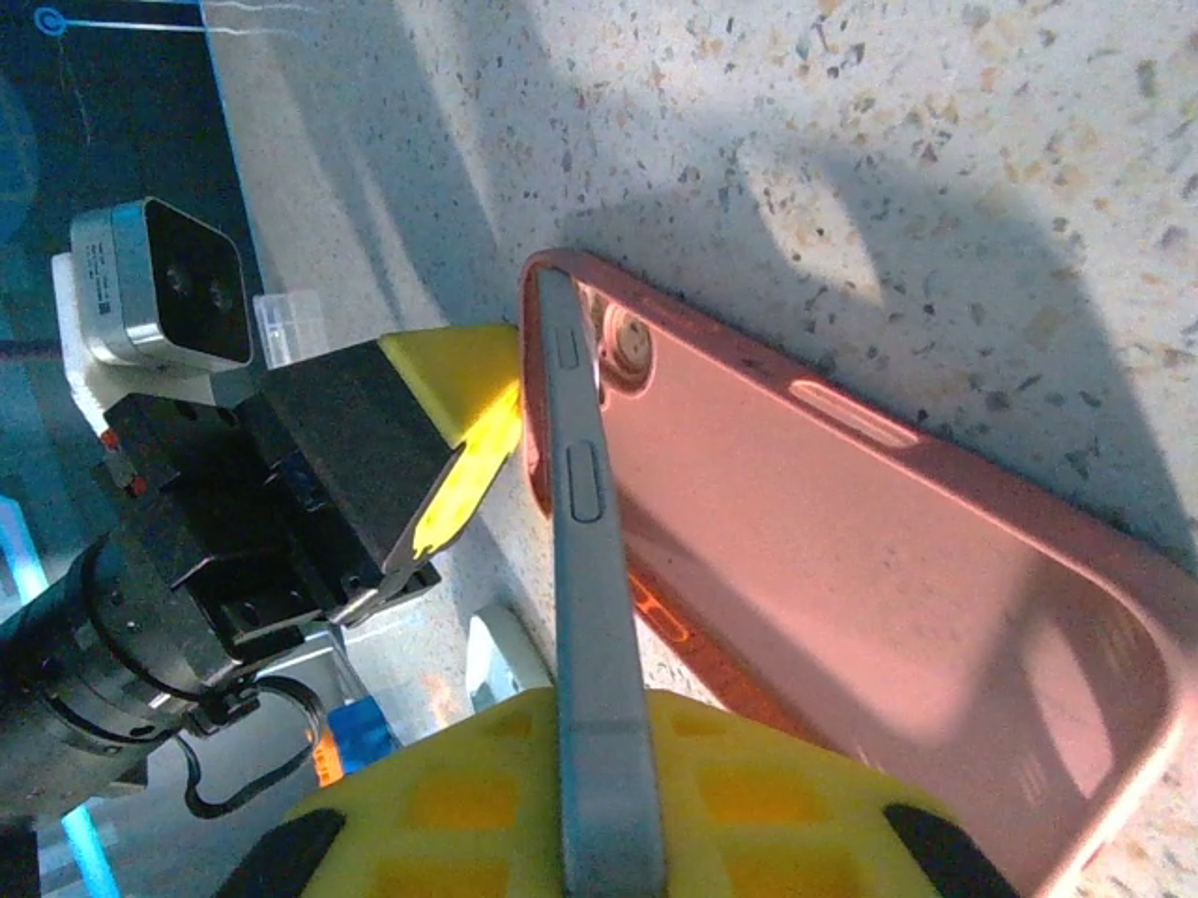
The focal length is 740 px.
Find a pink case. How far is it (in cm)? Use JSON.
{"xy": [871, 590], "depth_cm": 12.2}
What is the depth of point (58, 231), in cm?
54.2
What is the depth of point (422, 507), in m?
0.182
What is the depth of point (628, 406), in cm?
17.0
